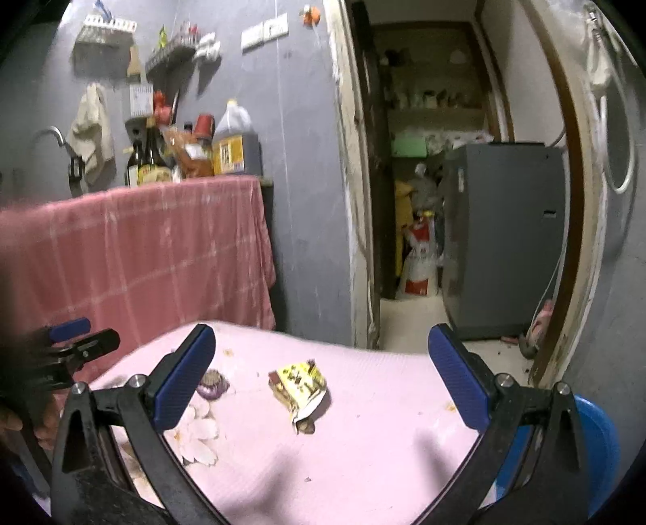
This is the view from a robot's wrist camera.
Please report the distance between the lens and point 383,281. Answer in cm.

147.2 centimetres.

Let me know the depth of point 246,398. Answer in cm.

22.9 centimetres.

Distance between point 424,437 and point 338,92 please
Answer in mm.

691 millimetres.

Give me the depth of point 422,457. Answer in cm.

13.1 centimetres.

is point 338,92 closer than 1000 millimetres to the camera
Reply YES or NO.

YES.

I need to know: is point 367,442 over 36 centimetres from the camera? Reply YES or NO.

NO.

